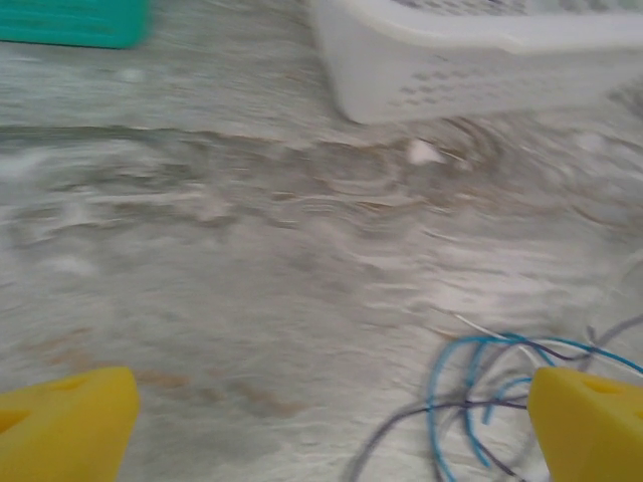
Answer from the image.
Not the pixel distance, the real one: how far is pixel column 114, row 297 from pixel column 80, row 243? Tell me briefly. Answer: About 3 cm.
Now determine: pixel column 319, row 134 or pixel column 127, row 289, which is farther from the camera? Tell me briefly. Answer: It's pixel column 319, row 134.
Pixel column 318, row 171 closer than 10 cm to the lens? (yes/no) Answer: No.
In three-dimensional space, how far apart are pixel column 127, row 289 and pixel column 318, row 171? Tell me briefly. Answer: It comes to 12 cm.
